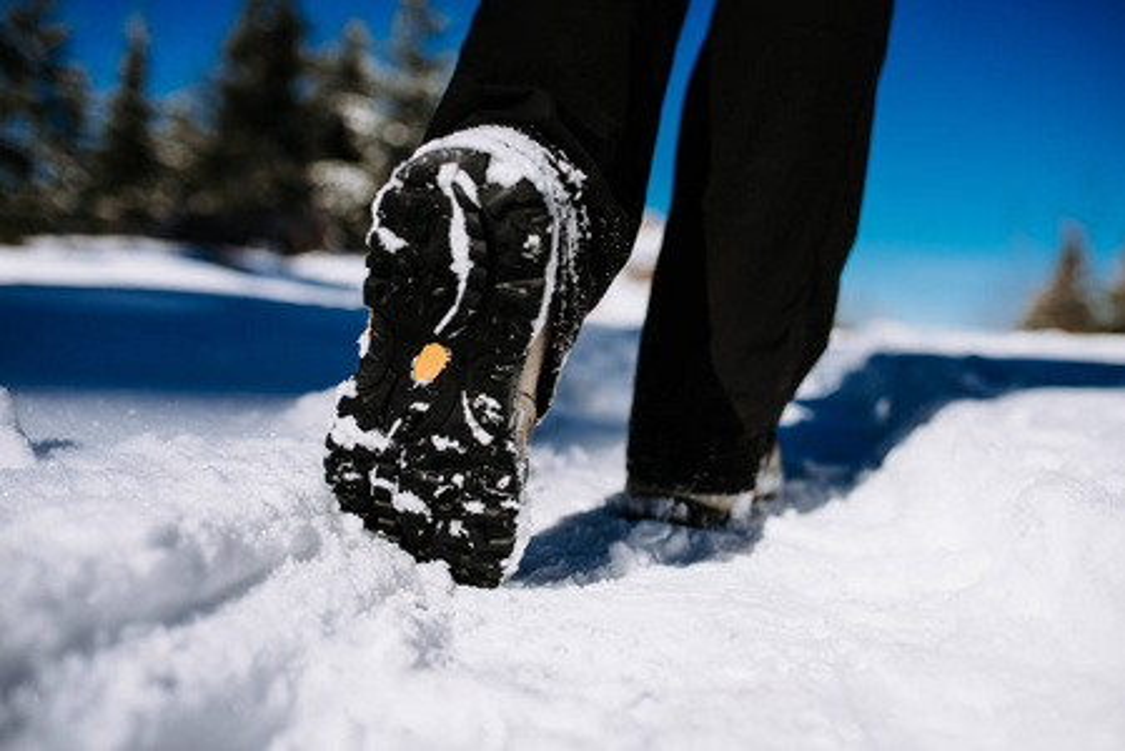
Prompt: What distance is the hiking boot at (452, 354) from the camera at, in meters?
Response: 0.543 meters

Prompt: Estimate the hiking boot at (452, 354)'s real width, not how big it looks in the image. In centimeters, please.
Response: 10.2 centimeters

